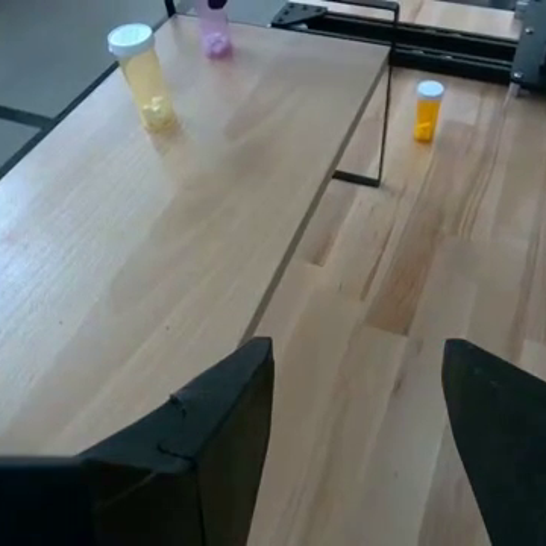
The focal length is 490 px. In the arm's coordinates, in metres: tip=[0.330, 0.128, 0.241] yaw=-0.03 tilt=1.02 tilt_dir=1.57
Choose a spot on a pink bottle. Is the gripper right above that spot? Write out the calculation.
Pink bottle: pixel (214, 23)
Going straight down, the gripper lands: below the image
Error right in the image ~ -0.098 m
Error up in the image ~ 0.328 m
Image right, in the arm's axes = (cos(yaw), sin(yaw)) = (cos(-0.03), sin(-0.03)) = (1.000, -0.030)
Image up, in the arm's axes = (-sin(yaw), cos(yaw)) = (0.030, 1.000)
Move = error right * image right + error up * image up = -0.098 * (1.000, -0.030) + 0.328 * (0.030, 1.000) = (-0.088, 0.331) m
New position = tip + move = (0.330, 0.128) + (-0.088, 0.331) = (0.242, 0.459) m
Distance to move = sqrt((-0.088)**2 + 0.331**2) = 0.342 m
Lined up (within 0.02 m)? 0.342 >= 0.02, so no
